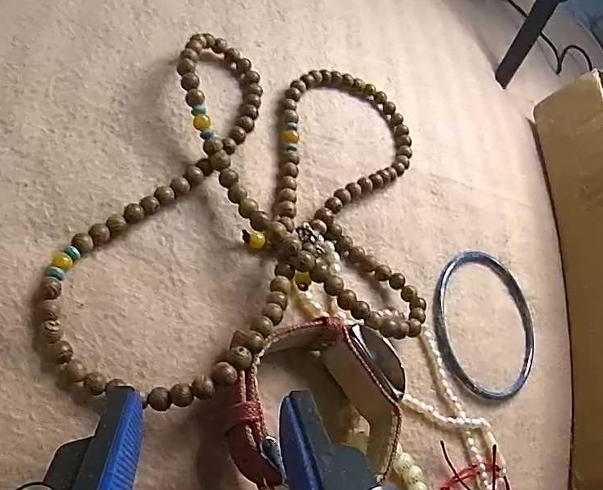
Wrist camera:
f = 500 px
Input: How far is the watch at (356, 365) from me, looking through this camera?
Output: 15.8 centimeters
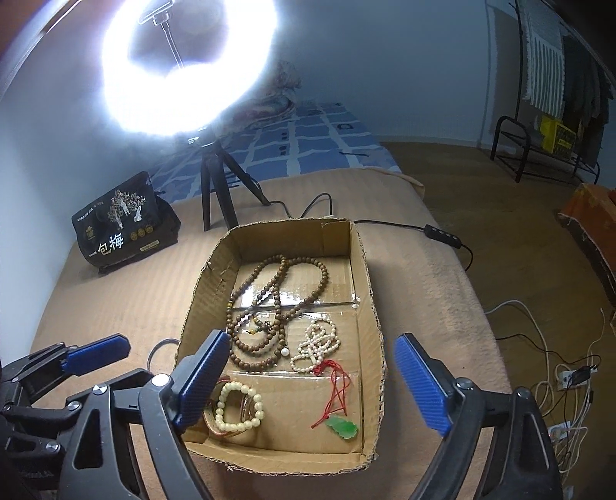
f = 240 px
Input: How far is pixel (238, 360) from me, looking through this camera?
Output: 23.5 centimeters
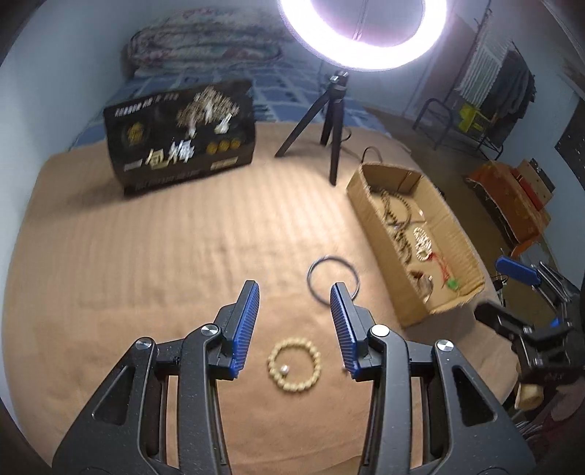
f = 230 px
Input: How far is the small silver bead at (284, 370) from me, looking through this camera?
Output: 20.5 centimeters
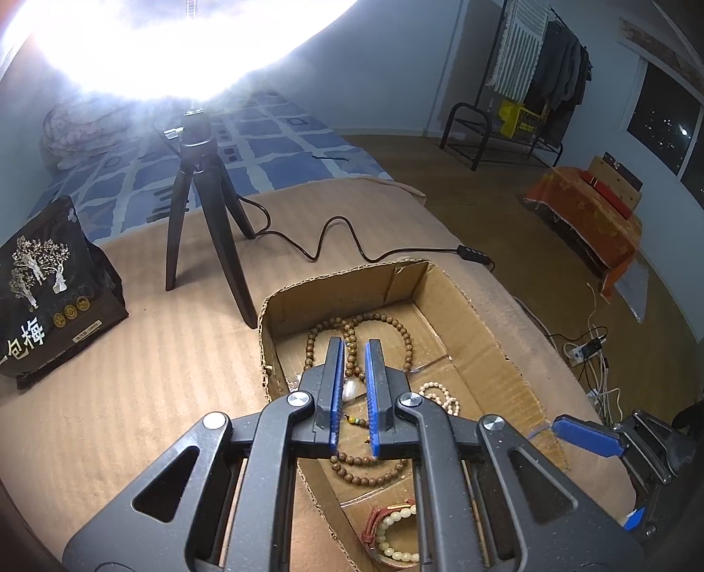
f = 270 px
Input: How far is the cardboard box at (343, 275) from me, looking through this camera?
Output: 22.7 centimeters
